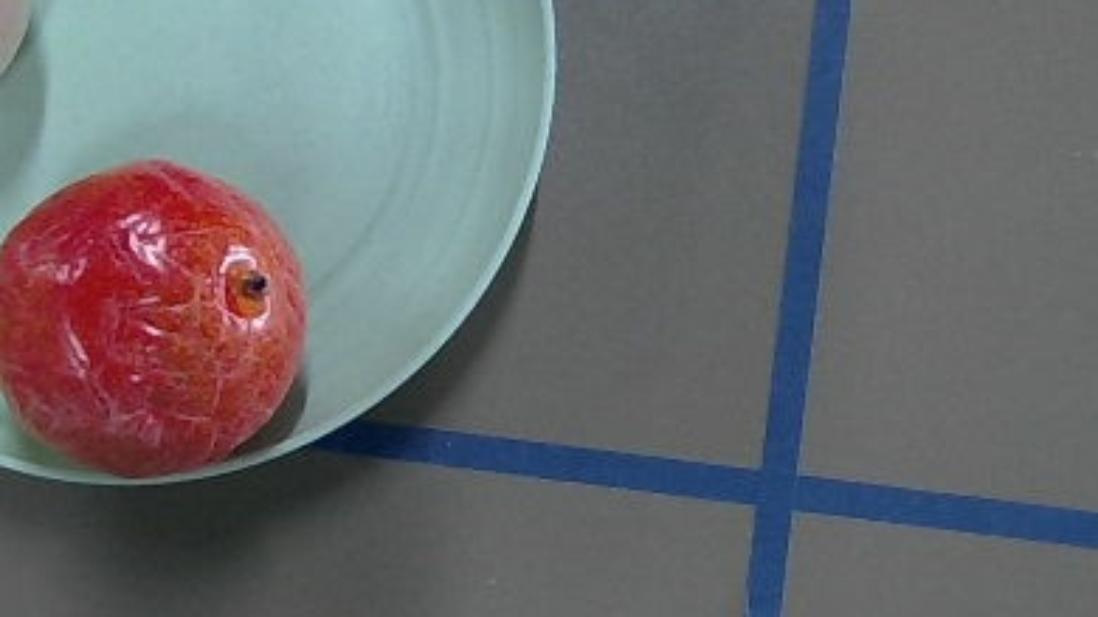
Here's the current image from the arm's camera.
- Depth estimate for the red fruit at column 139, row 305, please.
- 12.0 in
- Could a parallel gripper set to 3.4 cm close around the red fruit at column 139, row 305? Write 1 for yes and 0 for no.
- 0
